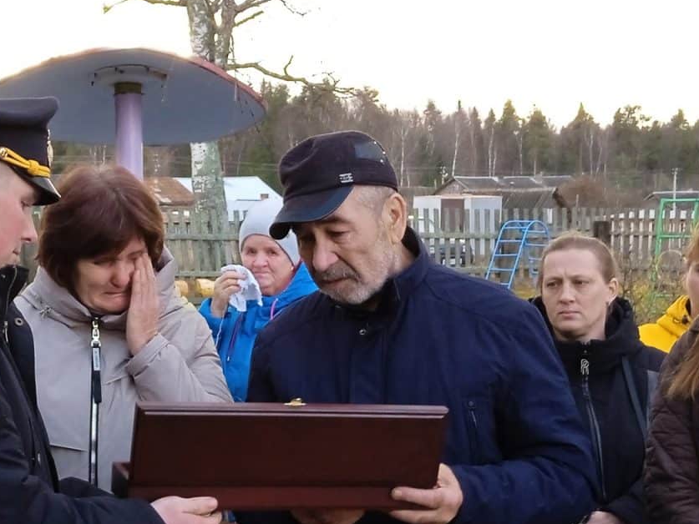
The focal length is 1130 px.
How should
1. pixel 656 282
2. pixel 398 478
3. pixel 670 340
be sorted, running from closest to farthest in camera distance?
pixel 398 478 → pixel 670 340 → pixel 656 282

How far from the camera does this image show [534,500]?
2270 mm

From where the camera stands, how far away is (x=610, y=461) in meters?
3.20

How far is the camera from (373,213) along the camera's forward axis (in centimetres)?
242

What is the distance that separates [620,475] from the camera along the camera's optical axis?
320 centimetres

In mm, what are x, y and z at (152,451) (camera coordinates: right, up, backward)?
(-351, -338, -1974)

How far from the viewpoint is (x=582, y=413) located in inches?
127

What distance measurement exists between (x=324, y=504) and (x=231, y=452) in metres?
0.20

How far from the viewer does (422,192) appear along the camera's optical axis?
51866 millimetres

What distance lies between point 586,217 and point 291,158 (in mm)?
20753

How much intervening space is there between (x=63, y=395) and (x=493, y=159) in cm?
7972

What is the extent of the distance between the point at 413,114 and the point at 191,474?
260 ft

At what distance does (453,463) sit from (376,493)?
35 cm

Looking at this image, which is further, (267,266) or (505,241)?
(505,241)

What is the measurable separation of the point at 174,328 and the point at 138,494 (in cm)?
70

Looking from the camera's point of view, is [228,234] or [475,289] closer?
[475,289]

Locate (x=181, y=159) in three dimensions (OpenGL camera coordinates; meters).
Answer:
(-7.38, 4.47, -49.39)

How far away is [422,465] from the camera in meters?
2.04

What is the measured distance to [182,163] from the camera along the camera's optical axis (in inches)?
2071

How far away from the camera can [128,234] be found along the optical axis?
2.54 meters

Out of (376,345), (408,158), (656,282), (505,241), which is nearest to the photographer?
(376,345)

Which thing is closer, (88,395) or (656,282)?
(88,395)

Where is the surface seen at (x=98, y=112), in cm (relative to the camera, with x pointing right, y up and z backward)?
(-147, 88, -655)
